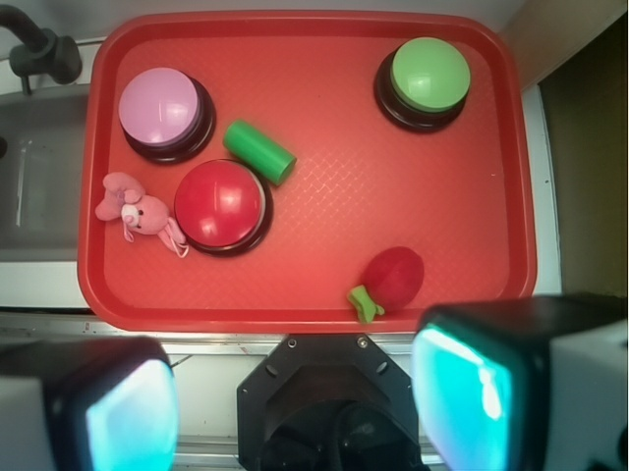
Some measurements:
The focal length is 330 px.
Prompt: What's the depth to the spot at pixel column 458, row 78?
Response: Around 27.4 cm

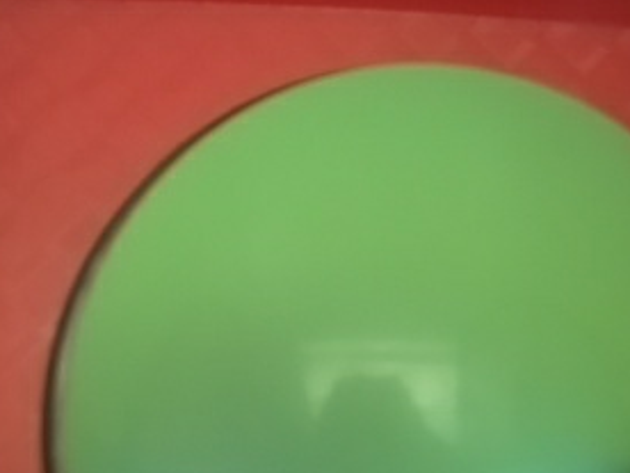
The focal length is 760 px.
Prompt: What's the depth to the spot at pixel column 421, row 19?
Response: Around 11.3 cm

